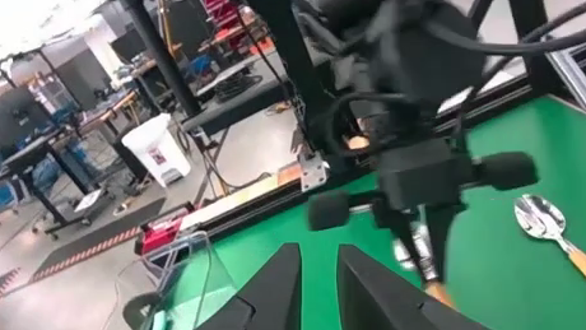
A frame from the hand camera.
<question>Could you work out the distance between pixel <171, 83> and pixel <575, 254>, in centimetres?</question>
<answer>About 102.5 cm, straight-line.</answer>
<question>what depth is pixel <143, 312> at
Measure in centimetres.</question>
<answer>Estimated at 67.3 cm.</answer>
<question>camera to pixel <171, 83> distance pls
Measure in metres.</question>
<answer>It's roughly 1.159 m from the lens.</answer>
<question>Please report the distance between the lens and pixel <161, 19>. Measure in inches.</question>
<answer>Maybe 45.0 in.</answer>
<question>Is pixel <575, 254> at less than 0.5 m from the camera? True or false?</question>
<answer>True</answer>
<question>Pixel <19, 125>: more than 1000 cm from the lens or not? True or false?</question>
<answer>False</answer>
